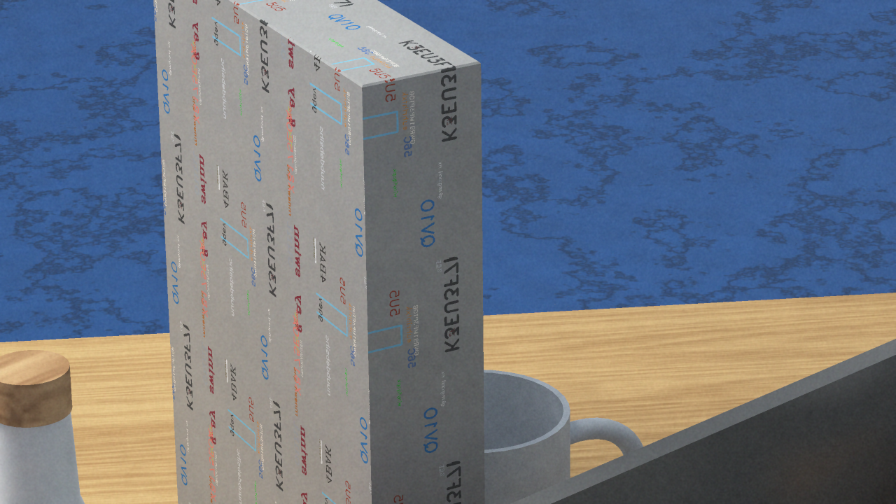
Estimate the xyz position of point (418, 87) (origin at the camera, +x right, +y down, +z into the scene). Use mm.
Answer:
(-12, -66, 1368)

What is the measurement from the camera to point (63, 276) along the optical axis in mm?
3870

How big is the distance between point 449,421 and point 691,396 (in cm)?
33.3

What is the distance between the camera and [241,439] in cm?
154.1

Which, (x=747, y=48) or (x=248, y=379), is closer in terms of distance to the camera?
(x=248, y=379)

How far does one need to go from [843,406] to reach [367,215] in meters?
0.244

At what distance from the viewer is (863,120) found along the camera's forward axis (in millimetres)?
4287

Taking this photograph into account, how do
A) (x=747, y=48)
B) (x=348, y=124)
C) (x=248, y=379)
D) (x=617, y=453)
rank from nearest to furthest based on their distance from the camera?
(x=348, y=124), (x=248, y=379), (x=617, y=453), (x=747, y=48)

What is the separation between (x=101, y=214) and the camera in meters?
4.037

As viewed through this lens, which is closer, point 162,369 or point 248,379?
point 248,379

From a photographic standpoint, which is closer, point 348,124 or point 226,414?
point 348,124

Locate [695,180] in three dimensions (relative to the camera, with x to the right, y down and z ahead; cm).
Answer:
(29.8, -8.6, 411.3)

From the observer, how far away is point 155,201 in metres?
4.070

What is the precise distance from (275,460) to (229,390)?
48 millimetres

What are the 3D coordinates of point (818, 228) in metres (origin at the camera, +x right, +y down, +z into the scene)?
(0.431, -0.027, 3.972)

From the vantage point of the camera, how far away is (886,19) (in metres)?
4.635

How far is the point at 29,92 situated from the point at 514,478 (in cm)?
296.8

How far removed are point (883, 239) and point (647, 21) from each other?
0.793 meters

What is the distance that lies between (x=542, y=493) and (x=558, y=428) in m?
0.154

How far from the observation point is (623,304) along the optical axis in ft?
12.404

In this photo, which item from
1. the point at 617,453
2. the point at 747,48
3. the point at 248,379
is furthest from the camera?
the point at 747,48

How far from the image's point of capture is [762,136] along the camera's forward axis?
13.914 feet

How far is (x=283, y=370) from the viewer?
4.864ft
